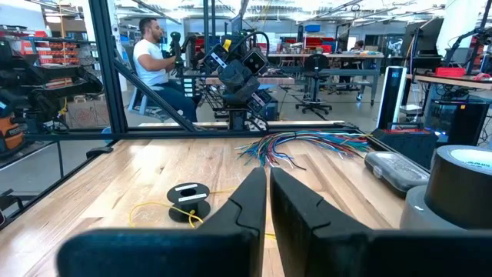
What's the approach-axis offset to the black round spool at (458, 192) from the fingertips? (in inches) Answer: 5.8 inches
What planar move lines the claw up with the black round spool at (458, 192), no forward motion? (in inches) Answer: 9.2 inches to the right, then 4.1 inches down
